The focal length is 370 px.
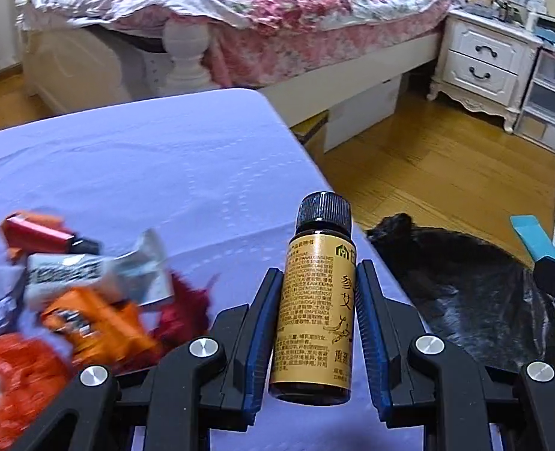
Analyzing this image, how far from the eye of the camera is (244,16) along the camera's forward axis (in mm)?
663

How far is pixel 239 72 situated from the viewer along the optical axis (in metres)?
0.773

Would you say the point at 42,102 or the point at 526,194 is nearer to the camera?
the point at 526,194

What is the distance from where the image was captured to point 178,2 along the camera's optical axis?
21.33 inches

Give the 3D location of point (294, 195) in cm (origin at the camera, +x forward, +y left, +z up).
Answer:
(28.3, -1.3, 2.3)

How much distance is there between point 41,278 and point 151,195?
117 millimetres

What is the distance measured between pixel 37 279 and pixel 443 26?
2055mm

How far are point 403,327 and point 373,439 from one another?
10.3 cm

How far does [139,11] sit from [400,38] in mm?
1126

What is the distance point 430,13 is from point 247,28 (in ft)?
3.929

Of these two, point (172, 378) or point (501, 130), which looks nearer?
point (172, 378)

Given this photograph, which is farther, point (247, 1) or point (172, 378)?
point (247, 1)

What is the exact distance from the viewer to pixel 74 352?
0.488 feet

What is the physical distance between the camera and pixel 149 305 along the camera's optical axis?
0.208 metres

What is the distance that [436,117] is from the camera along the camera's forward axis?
172.3cm

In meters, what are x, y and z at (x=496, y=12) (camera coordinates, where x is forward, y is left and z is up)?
(1.493, -1.175, 1.139)

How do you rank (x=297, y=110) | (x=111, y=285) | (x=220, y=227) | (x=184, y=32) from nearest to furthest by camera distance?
(x=111, y=285) → (x=220, y=227) → (x=184, y=32) → (x=297, y=110)

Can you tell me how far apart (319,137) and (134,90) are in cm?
63.6

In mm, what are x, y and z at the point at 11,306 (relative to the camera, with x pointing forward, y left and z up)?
(180, 165, -54)

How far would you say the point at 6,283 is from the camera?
18.6 cm

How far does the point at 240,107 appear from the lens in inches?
15.43

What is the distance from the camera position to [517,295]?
381 millimetres

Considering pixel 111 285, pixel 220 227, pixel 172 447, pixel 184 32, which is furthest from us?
pixel 184 32
